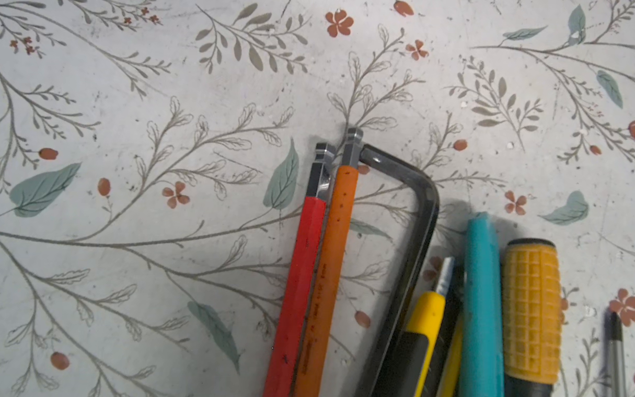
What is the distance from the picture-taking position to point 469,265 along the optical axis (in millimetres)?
158

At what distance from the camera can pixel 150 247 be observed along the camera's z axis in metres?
0.156

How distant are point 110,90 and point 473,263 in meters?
0.190

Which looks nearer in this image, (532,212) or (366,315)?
(366,315)

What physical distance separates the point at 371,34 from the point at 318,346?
158 millimetres

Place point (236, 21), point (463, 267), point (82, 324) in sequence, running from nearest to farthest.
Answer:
point (82, 324)
point (463, 267)
point (236, 21)

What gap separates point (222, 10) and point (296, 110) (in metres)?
0.068

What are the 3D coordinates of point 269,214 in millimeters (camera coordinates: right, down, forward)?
(-23, 8, 168)

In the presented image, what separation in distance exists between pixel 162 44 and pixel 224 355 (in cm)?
15.0

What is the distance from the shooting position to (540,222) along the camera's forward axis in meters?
0.185

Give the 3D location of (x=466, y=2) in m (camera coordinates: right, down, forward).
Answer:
(0.087, -0.106, 0.219)

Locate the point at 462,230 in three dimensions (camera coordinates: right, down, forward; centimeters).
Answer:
(7.2, 1.6, 17.9)

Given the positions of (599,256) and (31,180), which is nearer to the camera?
(31,180)

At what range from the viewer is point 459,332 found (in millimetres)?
155

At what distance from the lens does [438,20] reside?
0.213 m

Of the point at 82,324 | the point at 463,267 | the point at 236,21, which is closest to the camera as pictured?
the point at 82,324

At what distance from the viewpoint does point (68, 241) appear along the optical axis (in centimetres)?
15.1

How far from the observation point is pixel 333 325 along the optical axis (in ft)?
0.520

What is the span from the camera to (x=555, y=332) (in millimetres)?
150

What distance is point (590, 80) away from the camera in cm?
21.4

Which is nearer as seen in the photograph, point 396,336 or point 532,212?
point 396,336

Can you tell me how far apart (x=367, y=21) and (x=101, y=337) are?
7.89 inches

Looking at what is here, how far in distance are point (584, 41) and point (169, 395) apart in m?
0.284
